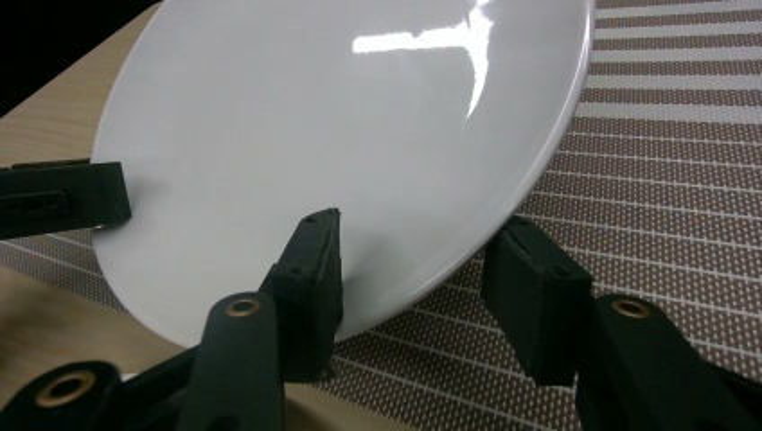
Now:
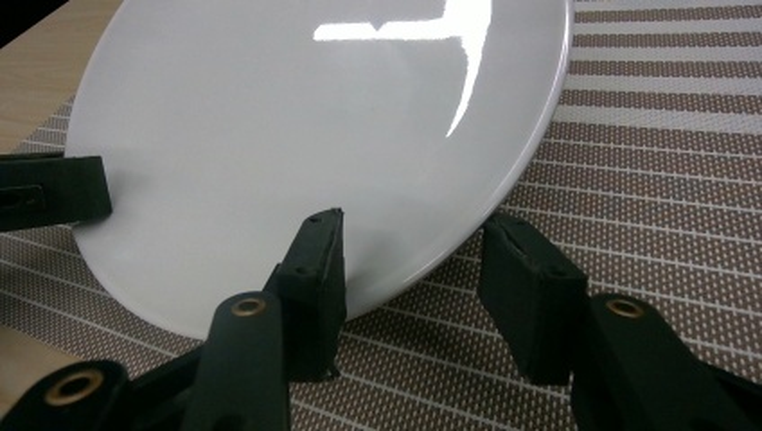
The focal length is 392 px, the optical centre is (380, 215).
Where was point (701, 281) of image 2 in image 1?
[712, 285]
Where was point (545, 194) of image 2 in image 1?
[559, 203]
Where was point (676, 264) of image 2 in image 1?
[687, 270]
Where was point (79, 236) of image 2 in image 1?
moved
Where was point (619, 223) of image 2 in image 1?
[631, 230]
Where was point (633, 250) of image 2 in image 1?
[645, 256]
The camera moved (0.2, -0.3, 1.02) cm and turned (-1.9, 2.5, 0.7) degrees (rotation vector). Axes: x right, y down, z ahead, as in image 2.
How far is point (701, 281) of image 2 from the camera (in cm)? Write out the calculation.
Match in image 1: (712, 285)
Lens distortion: small
Corrected for the turn = (712, 285) rotated by (1.9, -2.5, -0.7) degrees = (683, 266)
Parallax in x = 683 - 701 = -18 px
Pixels from centre = 683 - 380 = 303 px
Depth = (focal length * move right - pixels from centre * move ahead) / parallax = (392 * 0.2 - 303 * 1.02) / (-18) = (78.4 - 309.06) / (-18) = -230.66 / (-18) = 12.8 cm
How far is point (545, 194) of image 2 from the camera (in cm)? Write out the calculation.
Match in image 1: (559, 203)
Lens distortion: small
Corrected for the turn = (559, 203) rotated by (1.9, -2.5, -0.7) degrees = (539, 188)
Parallax in x = 539 - 545 = -6 px, too small to triangulate
Depth by eye: about 15.2 cm
